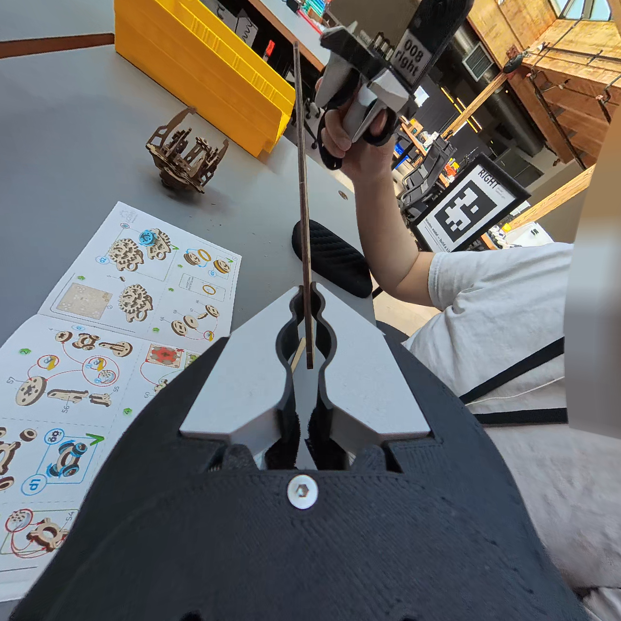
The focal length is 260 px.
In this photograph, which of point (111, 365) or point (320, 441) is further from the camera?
point (320, 441)

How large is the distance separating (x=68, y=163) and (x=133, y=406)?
0.884ft

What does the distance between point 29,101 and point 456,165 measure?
526.0 cm

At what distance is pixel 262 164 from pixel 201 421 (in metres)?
0.575

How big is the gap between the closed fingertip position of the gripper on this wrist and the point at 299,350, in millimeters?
187

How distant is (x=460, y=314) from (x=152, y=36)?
0.652 m

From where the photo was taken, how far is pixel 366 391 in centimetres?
7.5

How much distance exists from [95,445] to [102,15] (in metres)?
0.724

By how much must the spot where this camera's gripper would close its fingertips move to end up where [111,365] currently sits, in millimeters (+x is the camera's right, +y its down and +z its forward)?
(-144, 54, 37)

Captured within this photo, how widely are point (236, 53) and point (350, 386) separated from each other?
771 millimetres

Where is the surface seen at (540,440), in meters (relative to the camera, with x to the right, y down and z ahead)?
(0.250, 0.141, 0.282)

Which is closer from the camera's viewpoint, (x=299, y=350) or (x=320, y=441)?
(x=320, y=441)

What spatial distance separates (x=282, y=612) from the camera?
0.123 feet

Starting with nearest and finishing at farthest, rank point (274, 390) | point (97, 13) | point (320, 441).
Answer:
point (274, 390) < point (320, 441) < point (97, 13)

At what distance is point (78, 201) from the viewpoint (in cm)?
25.7

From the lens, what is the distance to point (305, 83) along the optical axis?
5.021 feet

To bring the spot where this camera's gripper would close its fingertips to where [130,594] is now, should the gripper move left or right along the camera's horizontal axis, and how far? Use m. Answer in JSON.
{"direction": "left", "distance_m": 0.026}

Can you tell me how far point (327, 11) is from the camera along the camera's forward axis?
4717mm

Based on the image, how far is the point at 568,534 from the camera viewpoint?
0.242 metres

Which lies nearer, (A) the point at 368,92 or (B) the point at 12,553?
(B) the point at 12,553

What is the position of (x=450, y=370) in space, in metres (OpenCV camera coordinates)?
(0.205, 0.088, 0.382)

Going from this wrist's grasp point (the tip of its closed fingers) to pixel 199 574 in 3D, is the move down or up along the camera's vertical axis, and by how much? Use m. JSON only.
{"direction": "down", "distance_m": 0.056}

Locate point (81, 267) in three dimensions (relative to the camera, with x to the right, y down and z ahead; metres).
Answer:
(-0.198, -0.037, 0.225)

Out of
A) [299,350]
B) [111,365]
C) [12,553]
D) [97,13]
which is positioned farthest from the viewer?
[97,13]

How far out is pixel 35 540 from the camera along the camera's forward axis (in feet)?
0.456

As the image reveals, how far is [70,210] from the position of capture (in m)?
0.247

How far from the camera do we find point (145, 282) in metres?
0.252
